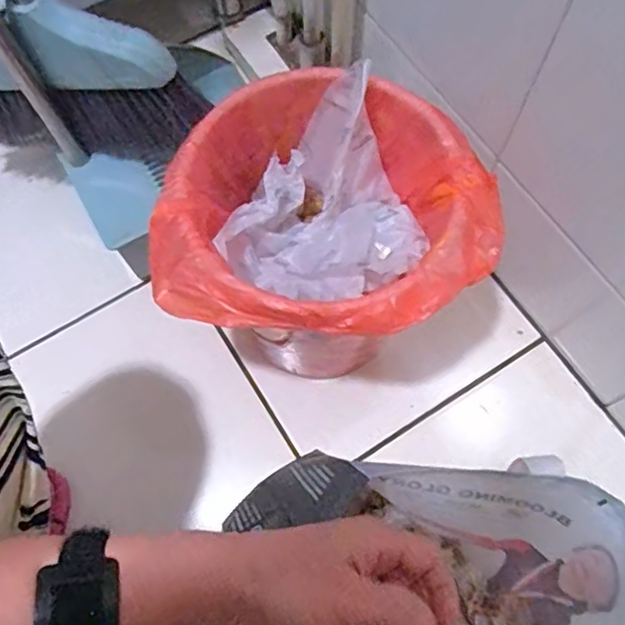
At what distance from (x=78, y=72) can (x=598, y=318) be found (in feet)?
1.916

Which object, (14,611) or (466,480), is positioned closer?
(14,611)

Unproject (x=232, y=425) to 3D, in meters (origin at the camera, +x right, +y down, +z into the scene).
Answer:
(-0.103, 0.145, 0.758)

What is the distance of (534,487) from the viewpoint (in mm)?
425

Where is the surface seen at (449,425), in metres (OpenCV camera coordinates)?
(0.146, 0.121, 0.631)

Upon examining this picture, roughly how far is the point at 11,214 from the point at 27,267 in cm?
7.3

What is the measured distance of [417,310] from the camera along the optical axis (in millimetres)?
422

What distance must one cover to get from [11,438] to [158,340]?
15.76 inches

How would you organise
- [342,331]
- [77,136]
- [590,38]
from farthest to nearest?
[590,38], [77,136], [342,331]

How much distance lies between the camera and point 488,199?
1.464ft

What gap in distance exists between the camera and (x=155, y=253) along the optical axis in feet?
1.495

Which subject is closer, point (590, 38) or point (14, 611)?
point (14, 611)

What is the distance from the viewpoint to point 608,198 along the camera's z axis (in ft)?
2.371

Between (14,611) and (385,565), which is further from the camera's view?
(385,565)

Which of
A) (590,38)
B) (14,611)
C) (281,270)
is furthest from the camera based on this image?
(590,38)

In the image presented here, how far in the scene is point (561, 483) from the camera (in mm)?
416

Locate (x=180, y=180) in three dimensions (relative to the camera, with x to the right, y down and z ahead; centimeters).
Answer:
(-10.0, -10.0, 44.9)

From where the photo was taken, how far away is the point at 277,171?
0.520 metres

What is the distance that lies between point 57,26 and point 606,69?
59.4 cm

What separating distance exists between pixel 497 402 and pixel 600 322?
0.489 ft

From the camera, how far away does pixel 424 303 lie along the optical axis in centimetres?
42.2

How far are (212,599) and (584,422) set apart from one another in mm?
492

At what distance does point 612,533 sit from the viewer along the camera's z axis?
41.9cm
